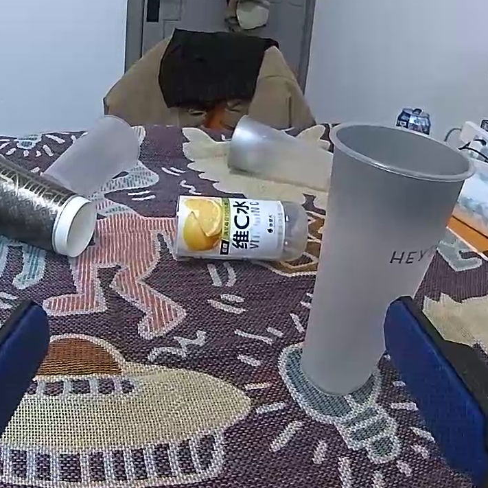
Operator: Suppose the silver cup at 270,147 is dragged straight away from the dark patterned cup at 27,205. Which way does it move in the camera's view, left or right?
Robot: Right.
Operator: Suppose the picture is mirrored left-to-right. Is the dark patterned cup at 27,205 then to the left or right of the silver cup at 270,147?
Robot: Right.
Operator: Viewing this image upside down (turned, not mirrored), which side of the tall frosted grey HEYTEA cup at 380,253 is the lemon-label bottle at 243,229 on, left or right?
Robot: Right.
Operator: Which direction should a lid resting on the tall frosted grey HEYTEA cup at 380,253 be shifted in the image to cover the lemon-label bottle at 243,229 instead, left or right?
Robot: Left.
